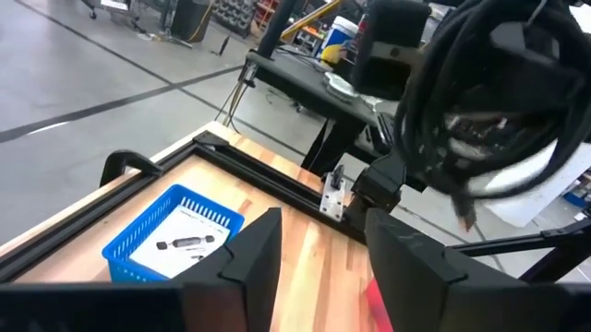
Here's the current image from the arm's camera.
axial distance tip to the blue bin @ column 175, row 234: 24.5 centimeters
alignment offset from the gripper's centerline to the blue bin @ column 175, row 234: left by 17.3 centimeters, then down by 16.2 centimeters
